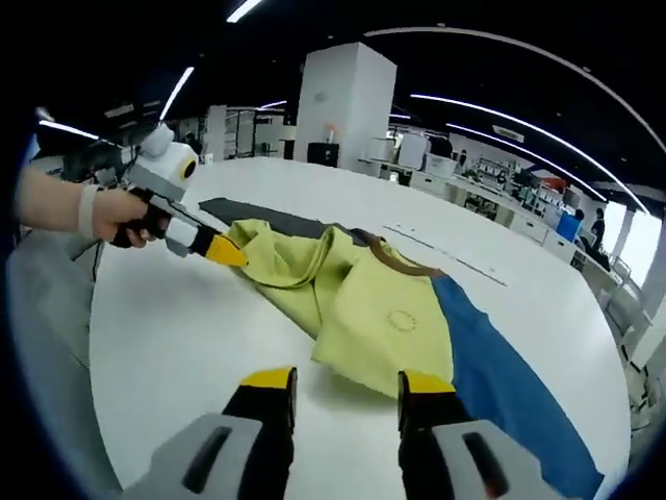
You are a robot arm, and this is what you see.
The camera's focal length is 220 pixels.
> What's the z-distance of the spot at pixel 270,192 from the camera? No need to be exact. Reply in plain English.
About 606 millimetres.
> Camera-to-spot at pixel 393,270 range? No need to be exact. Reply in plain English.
Somewhere near 314 millimetres.
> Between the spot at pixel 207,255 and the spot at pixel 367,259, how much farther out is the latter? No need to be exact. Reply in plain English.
That's about 144 millimetres.
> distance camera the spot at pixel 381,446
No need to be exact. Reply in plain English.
115 millimetres, roughly.
